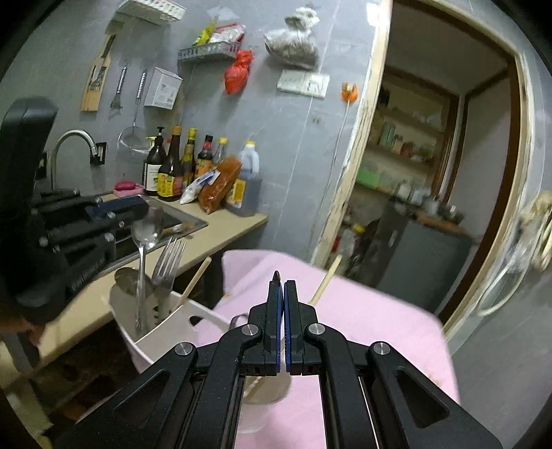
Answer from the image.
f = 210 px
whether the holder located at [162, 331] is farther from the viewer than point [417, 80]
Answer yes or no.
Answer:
no
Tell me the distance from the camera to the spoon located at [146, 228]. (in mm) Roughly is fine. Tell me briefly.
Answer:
About 171 mm from the camera.
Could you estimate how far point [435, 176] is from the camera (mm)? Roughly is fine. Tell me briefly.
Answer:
Roughly 1460 mm from the viewpoint.
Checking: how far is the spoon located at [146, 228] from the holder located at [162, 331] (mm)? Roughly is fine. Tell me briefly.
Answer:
roughly 97 mm
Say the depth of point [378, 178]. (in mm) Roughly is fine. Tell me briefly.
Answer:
Depth: 1624 mm.
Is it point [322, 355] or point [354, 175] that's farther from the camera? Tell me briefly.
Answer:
Looks like point [354, 175].
